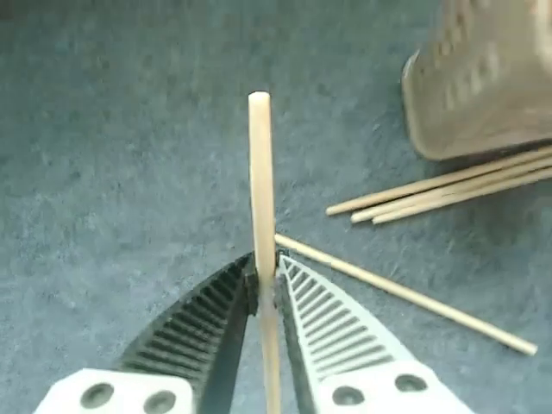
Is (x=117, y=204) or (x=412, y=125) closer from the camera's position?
(x=412, y=125)

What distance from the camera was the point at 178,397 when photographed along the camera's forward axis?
70 mm

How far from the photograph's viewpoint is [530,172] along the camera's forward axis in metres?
0.255

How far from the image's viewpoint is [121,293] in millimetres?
289

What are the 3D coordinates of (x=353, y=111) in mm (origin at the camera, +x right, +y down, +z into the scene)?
(53, -65, 268)

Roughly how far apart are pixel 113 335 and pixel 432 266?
0.767 feet

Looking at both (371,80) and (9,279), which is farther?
(9,279)

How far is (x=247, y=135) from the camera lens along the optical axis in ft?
0.908

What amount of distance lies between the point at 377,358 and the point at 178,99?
246 mm

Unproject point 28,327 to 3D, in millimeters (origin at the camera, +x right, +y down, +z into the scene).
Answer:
(-189, 92, 297)

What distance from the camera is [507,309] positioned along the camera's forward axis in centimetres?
25.8

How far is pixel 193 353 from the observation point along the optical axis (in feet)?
0.287

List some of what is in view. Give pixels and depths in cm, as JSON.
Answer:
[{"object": "basket", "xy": [483, 86], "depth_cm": 15.8}, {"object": "wooden chopstick", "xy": [260, 172], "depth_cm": 11.8}]

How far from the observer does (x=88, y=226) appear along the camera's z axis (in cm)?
29.3

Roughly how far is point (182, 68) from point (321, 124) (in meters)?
0.108

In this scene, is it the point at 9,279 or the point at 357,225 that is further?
the point at 9,279

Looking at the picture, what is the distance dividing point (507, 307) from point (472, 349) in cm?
3.6

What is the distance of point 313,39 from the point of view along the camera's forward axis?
10.60 inches
